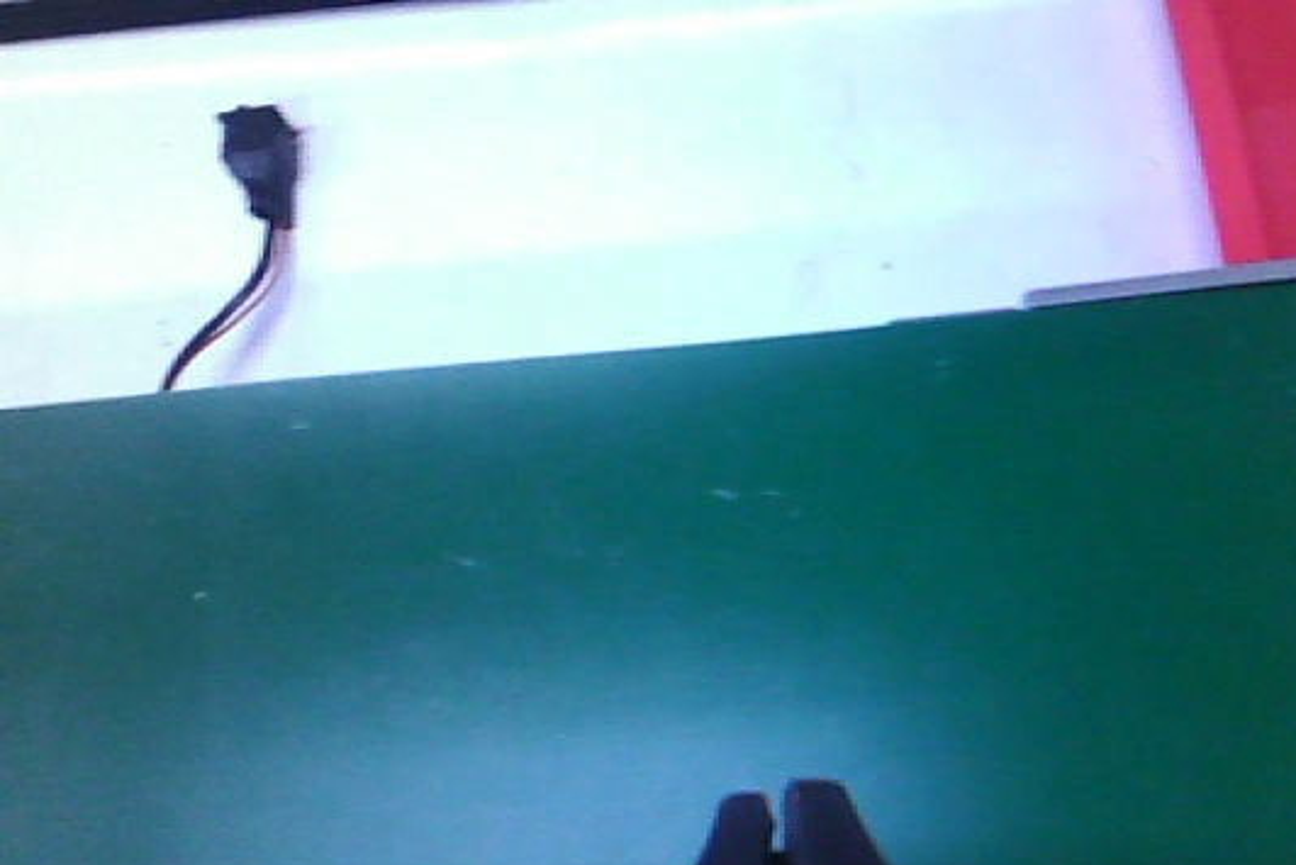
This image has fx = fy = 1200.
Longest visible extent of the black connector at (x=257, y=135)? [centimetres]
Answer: 3.6 cm
